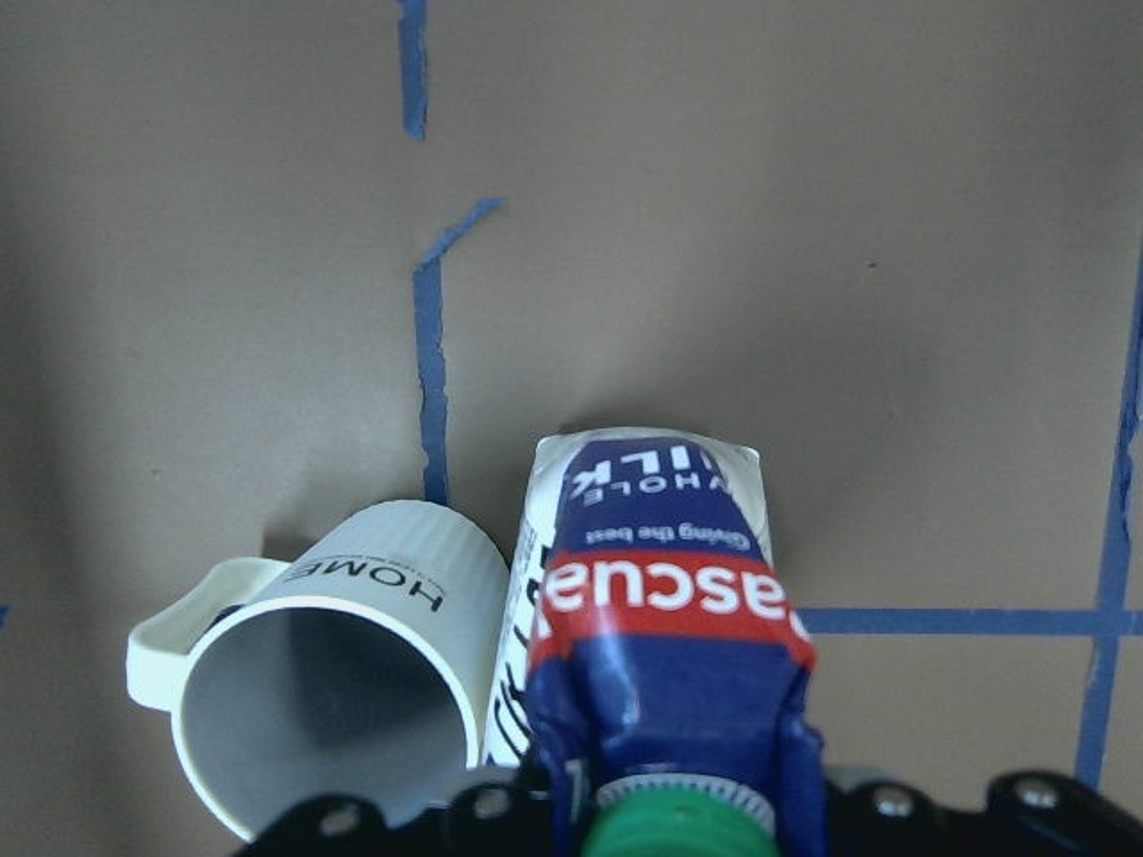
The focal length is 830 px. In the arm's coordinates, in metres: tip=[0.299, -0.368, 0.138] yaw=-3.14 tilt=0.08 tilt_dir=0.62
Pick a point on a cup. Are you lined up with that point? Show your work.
Cup: at (331, 670)
Where the gripper would land: (634, 521)
Error right in the picture ≈ -0.107 m
Error up in the picture ≈ -0.047 m
Picture right, in the arm's axes = (cos(yaw), sin(yaw)) = (cos(-3.14), sin(-3.14)) = (-1.000, -0.002)
Picture up, in the arm's axes = (-sin(yaw), cos(yaw)) = (0.002, -1.000)
Move = error right × picture right + error up × picture up = -0.107 × (-1.000, -0.002) + (-0.047) × (0.002, -1.000) = (0.107, 0.047) m
Goal = tip + move = (0.299, -0.368) + (0.107, 0.047) = (0.406, -0.321) m
Distance to move = √(0.107² + 0.047²) = 0.117 m
Lined up (within 0.02 m)? 0.117 ≥ 0.02, so no
